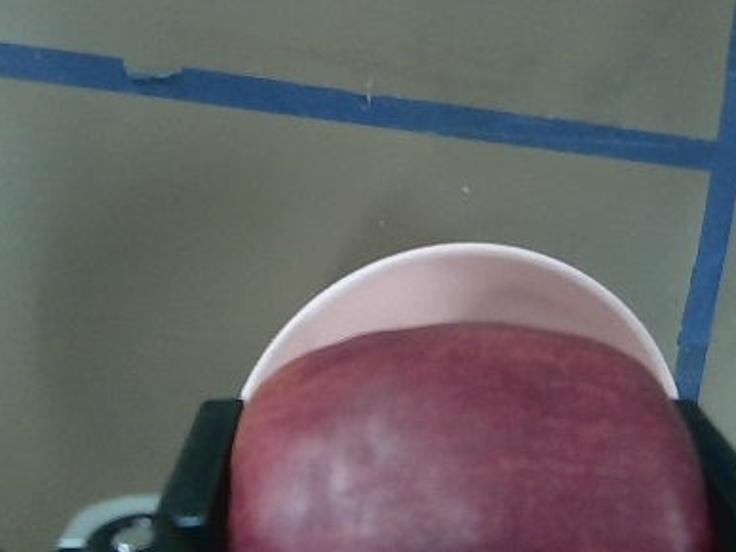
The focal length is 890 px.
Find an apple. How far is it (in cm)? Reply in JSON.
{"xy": [466, 503], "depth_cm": 11.5}
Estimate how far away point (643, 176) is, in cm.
28.3
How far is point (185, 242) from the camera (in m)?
0.265
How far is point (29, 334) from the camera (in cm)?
26.2
